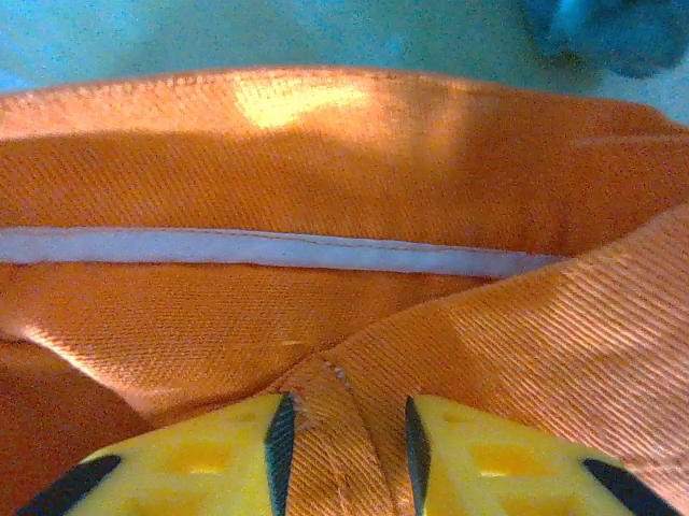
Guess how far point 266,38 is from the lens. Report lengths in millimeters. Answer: 99 mm.
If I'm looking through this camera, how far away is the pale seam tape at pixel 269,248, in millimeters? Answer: 89 mm.
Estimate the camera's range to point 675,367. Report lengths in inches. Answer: 3.0 in.
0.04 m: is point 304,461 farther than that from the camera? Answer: Yep.
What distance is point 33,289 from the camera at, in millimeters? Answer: 85 mm.
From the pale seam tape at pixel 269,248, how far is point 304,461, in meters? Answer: 0.044 m.
